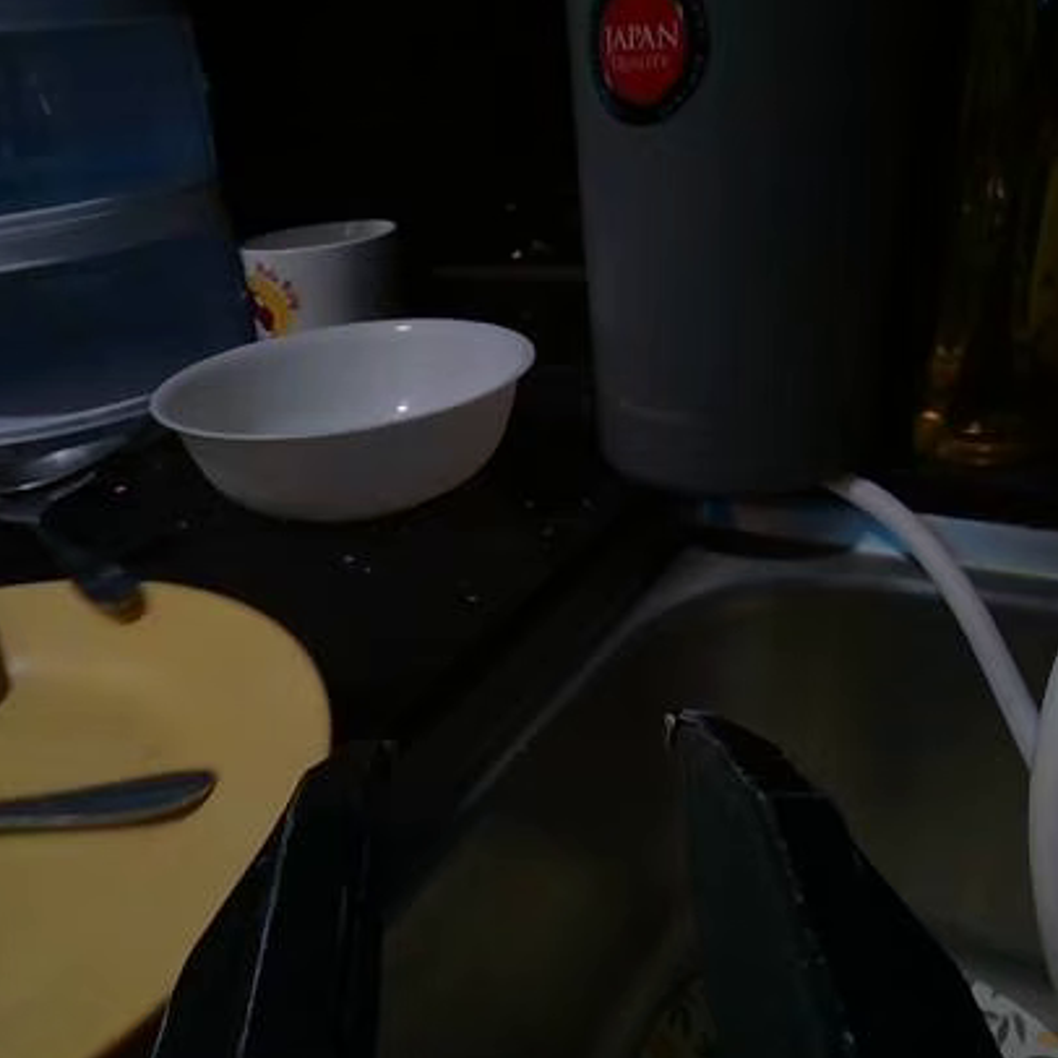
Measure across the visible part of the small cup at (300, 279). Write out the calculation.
True span ≈ 7.4 cm
Endpoints: (251, 289), (391, 262)
Apparent span = √((391 - 251)² + (289 - 262)²) = 143 px
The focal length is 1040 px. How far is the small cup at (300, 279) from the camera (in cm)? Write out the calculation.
Distance from the camera = focal length × true span / apparent span = 1040 × 7.4 / 143 = 53.8 cm
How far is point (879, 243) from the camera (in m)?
0.36
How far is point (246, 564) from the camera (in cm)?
38.2
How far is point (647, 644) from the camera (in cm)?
38.0
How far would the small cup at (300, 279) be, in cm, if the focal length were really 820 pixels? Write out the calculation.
Distance from the camera = focal length × true span / apparent span = 820 × 7.4 / 143 = 42.4 cm
